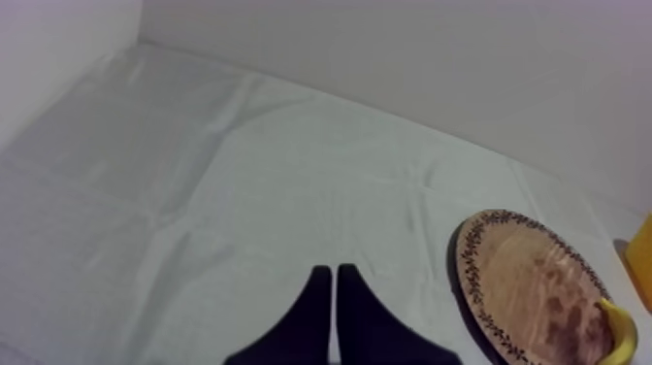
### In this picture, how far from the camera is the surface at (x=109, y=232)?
307 millimeters.

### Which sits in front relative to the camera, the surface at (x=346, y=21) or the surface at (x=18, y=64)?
The surface at (x=18, y=64).

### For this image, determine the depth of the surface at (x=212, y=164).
408 millimeters.

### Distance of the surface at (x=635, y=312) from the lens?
417 millimeters.

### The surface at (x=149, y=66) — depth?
528 millimeters.

